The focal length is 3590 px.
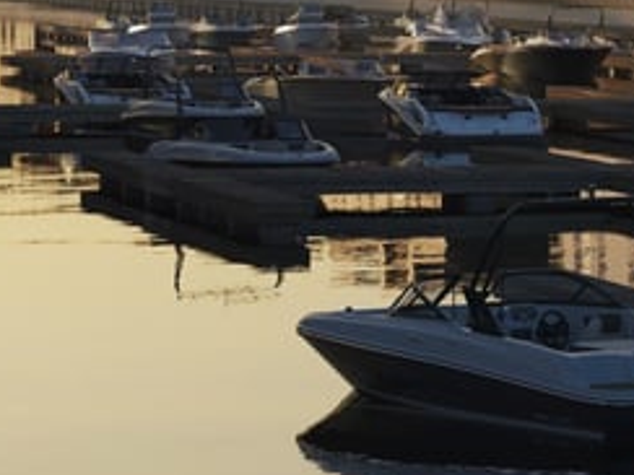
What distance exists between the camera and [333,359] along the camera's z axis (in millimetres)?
35764

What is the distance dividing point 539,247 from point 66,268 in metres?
8.59

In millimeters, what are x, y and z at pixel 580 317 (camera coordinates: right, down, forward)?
(2557, 782, 34888)

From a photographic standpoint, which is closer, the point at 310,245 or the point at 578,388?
the point at 578,388

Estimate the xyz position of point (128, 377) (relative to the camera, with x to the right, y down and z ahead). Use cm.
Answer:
(-207, 154, 3937)

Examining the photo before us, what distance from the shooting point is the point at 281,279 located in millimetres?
50888

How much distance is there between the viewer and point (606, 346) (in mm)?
34015

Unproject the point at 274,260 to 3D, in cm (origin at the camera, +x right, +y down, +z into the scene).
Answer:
(-64, 35, 5367)

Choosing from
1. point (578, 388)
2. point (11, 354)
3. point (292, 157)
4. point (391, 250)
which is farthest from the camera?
point (292, 157)

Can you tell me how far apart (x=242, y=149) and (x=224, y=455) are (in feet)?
112

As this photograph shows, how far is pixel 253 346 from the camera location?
42391 millimetres

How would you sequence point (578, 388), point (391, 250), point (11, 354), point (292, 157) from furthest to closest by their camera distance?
1. point (292, 157)
2. point (391, 250)
3. point (11, 354)
4. point (578, 388)

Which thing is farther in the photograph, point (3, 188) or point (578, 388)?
point (3, 188)

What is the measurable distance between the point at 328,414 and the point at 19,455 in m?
3.84

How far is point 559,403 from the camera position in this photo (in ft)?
108

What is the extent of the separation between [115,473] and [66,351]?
9.39 meters

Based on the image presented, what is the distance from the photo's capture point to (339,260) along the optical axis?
2133 inches

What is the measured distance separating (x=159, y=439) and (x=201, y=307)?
483 inches

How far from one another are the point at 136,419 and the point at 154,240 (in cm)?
2161

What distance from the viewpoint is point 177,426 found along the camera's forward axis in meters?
35.6

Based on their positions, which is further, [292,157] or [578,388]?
[292,157]

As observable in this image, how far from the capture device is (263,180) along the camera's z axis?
63816 mm

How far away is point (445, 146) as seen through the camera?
260 feet
